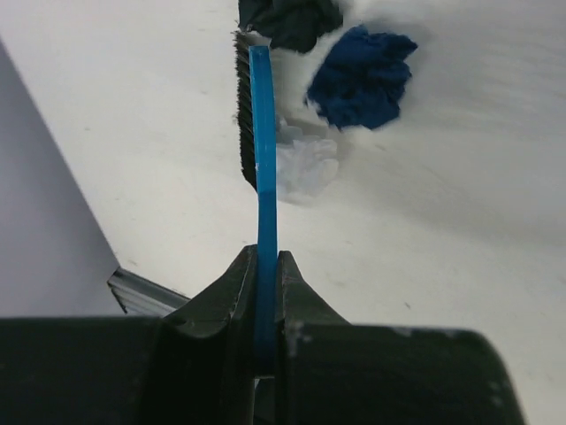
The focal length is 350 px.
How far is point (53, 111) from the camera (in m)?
0.292
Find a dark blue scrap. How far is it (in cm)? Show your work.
Location: (356, 88)
Edge pixels: (345, 127), (374, 33)
Apparent size = √((374 - 345)² + (127 - 33)²) = 98 px
Physical size ≈ 4.3 cm
Depth = focal length × physical size / apparent size = 350 × 4.3 / 98 = 15.4 cm
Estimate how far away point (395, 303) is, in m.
0.265
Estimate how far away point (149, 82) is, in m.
0.225
